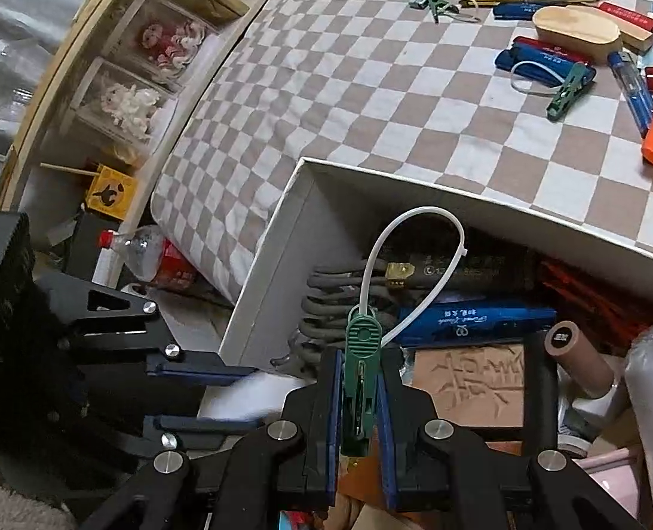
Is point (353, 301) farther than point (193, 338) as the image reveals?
No

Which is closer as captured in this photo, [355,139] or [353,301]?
[353,301]

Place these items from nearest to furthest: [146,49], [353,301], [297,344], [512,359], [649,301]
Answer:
1. [649,301]
2. [512,359]
3. [353,301]
4. [297,344]
5. [146,49]

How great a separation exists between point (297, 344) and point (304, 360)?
24mm

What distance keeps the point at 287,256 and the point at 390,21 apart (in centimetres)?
35.2

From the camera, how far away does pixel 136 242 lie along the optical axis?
1.930ft

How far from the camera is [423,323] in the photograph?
0.182 meters

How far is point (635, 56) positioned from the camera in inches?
7.35

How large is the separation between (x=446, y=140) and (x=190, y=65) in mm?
634

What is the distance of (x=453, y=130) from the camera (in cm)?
28.5

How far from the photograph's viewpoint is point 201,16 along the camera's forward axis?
63.1 centimetres

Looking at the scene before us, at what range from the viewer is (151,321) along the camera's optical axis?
0.182 m

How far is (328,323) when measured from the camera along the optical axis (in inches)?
8.56

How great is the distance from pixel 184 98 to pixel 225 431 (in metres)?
0.686

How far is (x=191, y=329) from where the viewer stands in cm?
70.4

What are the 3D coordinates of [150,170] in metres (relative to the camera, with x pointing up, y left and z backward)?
(0.182, 0.349, -0.651)

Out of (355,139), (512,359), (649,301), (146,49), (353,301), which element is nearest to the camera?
(649,301)

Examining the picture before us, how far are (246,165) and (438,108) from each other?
9.74 inches

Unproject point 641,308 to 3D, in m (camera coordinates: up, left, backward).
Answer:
(-0.020, -0.140, -0.119)

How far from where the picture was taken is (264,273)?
0.720ft

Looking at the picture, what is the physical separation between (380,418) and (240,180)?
0.403 meters

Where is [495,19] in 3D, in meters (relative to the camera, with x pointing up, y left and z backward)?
(0.259, -0.171, -0.294)
